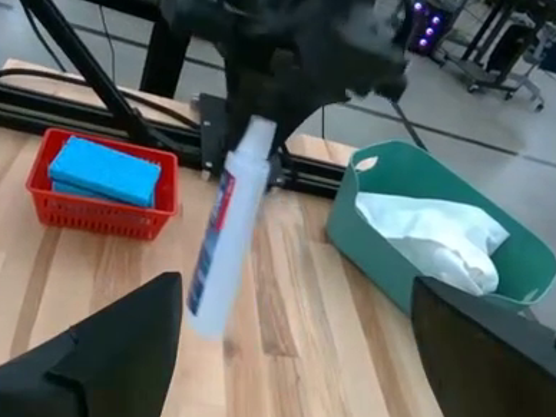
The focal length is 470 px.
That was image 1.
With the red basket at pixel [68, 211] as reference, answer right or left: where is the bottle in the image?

right

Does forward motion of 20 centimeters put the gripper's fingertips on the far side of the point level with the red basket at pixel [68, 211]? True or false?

false

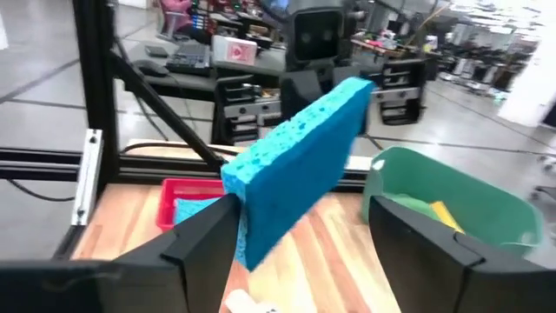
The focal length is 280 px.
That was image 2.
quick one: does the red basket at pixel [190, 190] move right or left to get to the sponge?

right

